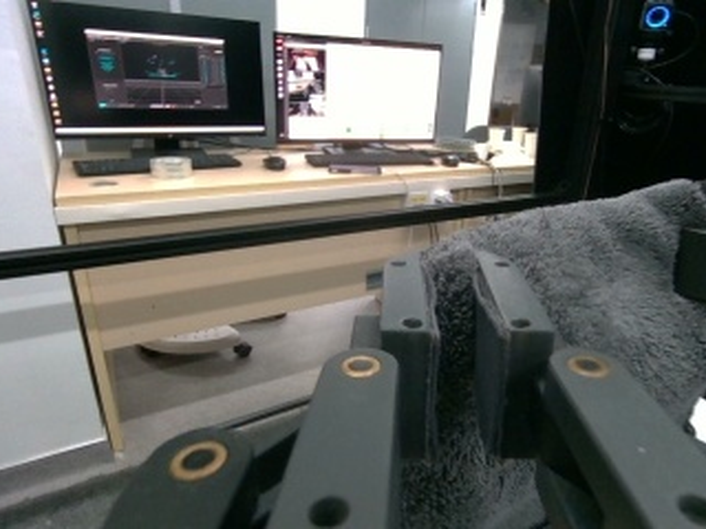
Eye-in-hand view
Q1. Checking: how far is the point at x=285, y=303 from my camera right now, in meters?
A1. 1.525m

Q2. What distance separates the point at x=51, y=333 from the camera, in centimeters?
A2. 121.1cm

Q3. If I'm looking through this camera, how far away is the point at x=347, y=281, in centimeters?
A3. 160.6cm

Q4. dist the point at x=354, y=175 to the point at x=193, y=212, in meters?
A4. 0.518m

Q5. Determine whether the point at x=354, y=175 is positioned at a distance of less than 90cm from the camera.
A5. no

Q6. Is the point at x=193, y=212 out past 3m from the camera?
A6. no

